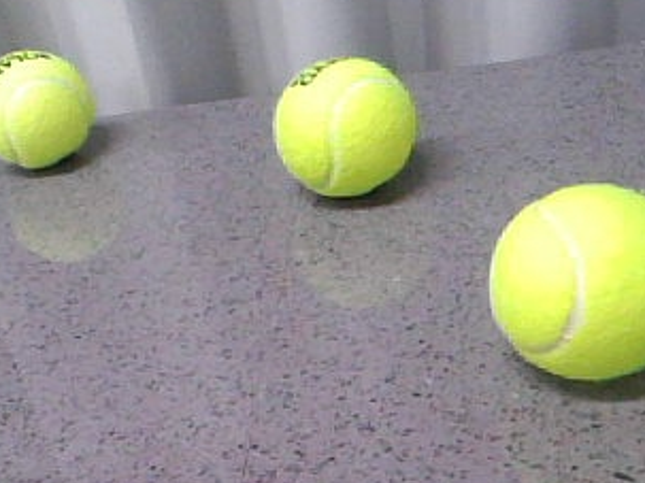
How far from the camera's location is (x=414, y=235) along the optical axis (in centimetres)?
48.2

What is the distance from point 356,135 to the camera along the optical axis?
1.591 feet

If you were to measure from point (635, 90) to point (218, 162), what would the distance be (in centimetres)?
22.6

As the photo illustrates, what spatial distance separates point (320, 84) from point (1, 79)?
197 mm

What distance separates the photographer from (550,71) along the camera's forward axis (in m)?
0.622

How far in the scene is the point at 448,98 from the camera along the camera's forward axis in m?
0.609

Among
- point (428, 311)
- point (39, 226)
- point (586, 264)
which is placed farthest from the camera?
point (39, 226)

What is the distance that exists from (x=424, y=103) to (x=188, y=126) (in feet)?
0.464

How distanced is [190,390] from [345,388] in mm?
62

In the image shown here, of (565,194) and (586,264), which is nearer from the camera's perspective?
(586,264)

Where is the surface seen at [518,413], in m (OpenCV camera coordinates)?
(0.067, 0.059, 0.363)

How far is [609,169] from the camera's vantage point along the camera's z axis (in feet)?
1.661

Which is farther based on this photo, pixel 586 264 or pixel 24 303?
pixel 24 303

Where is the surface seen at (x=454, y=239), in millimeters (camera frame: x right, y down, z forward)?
(58, -1, 473)

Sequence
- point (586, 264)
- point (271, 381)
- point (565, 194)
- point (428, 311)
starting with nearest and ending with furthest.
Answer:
1. point (586, 264)
2. point (565, 194)
3. point (271, 381)
4. point (428, 311)

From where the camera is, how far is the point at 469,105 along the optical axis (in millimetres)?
598

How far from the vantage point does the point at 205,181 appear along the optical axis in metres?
0.567

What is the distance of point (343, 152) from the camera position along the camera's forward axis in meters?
0.487

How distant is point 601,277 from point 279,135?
211 mm

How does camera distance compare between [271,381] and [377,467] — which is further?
[271,381]

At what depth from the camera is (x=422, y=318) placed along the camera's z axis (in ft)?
1.383

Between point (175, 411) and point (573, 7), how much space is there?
0.386m

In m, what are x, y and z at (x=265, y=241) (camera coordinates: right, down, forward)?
(-0.027, 0.000, 0.497)
